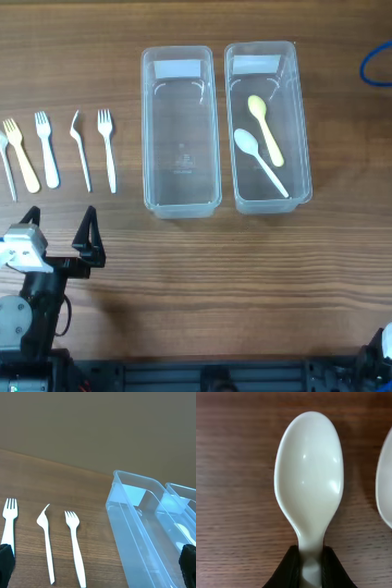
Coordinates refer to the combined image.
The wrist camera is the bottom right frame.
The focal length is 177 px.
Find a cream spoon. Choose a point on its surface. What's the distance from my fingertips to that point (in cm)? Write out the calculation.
Where the fingertips would meet: at (309, 554), depth ≈ 9.5 cm
Cream spoon: at (309, 473), depth ≈ 8.3 cm
Forward = object depth − fingertip depth = 8.3 − 9.5 = -1.2 cm
Right of the fingertips ≈ 0.0 cm
Down from the fingertips ≈ -4.2 cm
Distance = √(forward² + right² + down²) = √((-1.2)² + 0.0² + (-4.2)²) = 4.4 cm
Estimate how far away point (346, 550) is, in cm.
10.3
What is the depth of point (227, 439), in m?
0.090
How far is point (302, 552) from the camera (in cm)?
8.8
